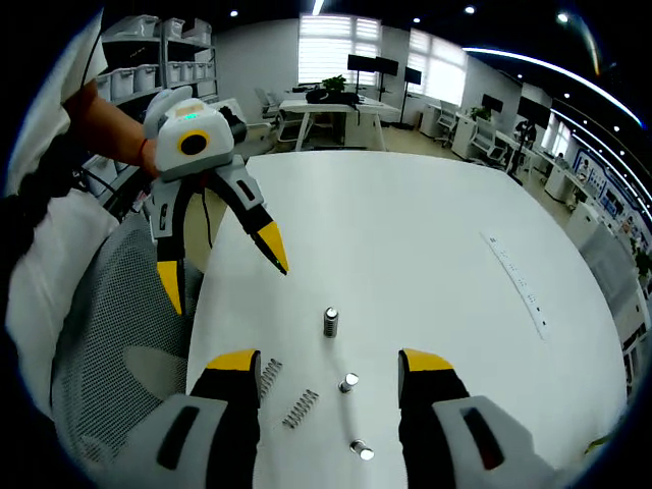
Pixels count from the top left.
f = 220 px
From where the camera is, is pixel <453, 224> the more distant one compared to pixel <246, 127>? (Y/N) N
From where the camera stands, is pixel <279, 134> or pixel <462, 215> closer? pixel <462, 215>
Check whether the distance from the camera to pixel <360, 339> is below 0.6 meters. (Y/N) Y
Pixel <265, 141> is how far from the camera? ~1.89 meters
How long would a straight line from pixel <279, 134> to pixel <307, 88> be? ~1.14 meters
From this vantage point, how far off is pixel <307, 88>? ~2.37 meters
